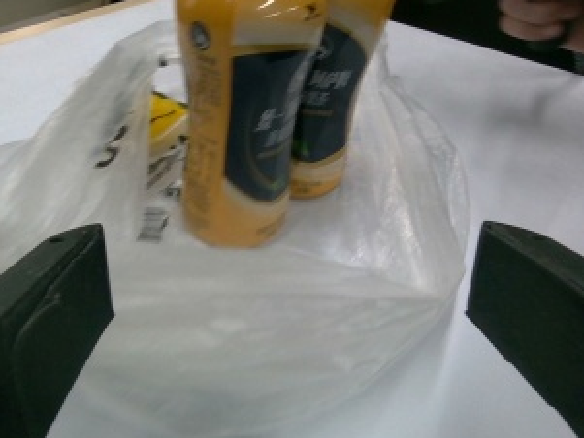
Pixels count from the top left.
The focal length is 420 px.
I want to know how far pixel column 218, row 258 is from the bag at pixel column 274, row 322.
4.8 cm

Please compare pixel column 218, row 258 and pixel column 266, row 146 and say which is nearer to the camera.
Pixel column 266, row 146

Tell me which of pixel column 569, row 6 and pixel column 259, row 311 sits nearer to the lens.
Pixel column 259, row 311

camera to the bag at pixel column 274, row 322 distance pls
20.1 cm

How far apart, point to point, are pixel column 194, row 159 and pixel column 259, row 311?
7.9 cm

